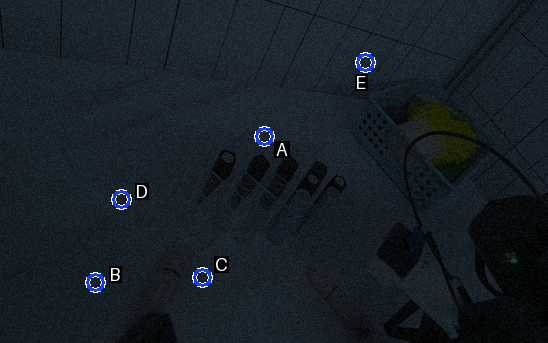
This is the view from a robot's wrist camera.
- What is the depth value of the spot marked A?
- approx. 51.4 centimetres
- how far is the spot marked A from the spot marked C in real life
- approx. 22.4 centimetres
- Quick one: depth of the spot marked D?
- approx. 36.8 centimetres
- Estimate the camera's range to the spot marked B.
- approx. 31.9 centimetres
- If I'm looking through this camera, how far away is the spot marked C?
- approx. 35.7 centimetres
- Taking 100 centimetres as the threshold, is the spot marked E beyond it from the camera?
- no
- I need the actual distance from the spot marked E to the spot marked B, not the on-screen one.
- approx. 56.7 centimetres
